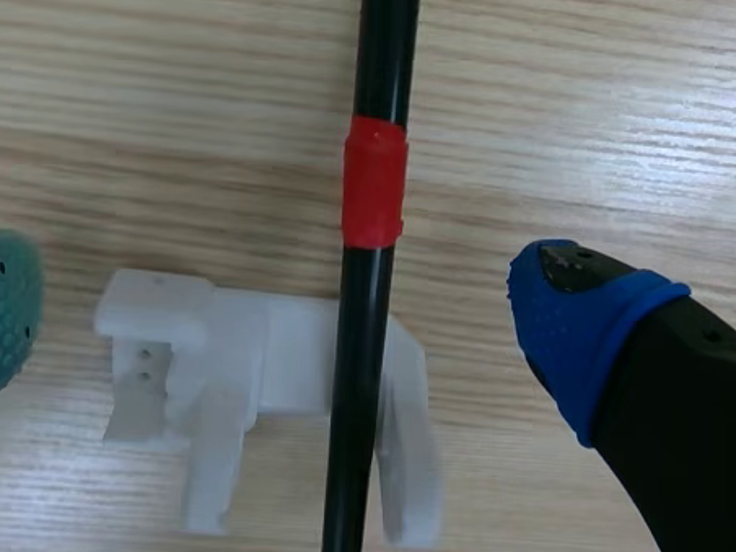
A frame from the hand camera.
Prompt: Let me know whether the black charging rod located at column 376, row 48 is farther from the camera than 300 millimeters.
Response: Nope

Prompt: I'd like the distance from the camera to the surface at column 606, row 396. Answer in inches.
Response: Its depth is about 3.9 inches.

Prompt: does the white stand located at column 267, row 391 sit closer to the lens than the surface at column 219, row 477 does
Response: Nope

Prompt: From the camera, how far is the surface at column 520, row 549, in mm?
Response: 258 millimeters, roughly.

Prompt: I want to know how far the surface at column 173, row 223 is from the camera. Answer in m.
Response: Somewhere near 0.173 meters.

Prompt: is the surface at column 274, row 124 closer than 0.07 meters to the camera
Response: Nope

